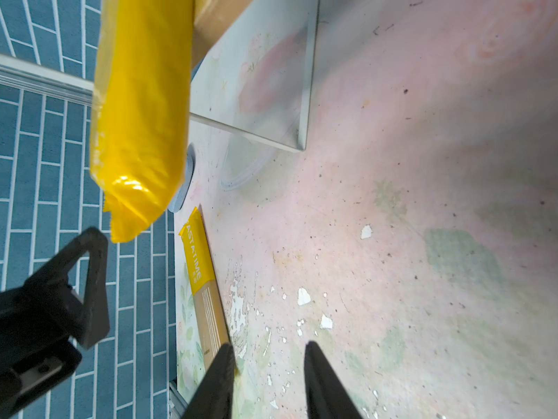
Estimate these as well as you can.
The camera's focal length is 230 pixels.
The nearer to the camera, of the surface at (206,215) and the surface at (529,245), is the surface at (529,245).
The depth of the surface at (1,134) is 0.496 m.
Checking the surface at (220,262) against the surface at (120,205), the one with less depth is the surface at (120,205).
The estimated depth of the surface at (370,240) from the camera is 0.207 m.
The distance between the lens and the surface at (371,68) is 0.217 m.
The real-world distance between the surface at (1,134) and the surface at (370,240) is approximately 0.775 m.
